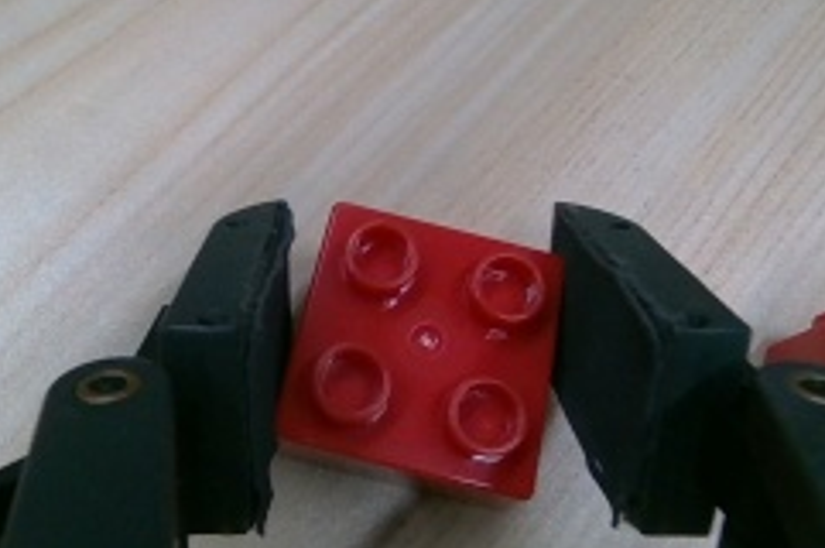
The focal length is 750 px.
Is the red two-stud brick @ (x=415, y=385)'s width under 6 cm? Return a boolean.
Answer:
True
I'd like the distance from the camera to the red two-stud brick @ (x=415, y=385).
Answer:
It's about 3.4 in away.
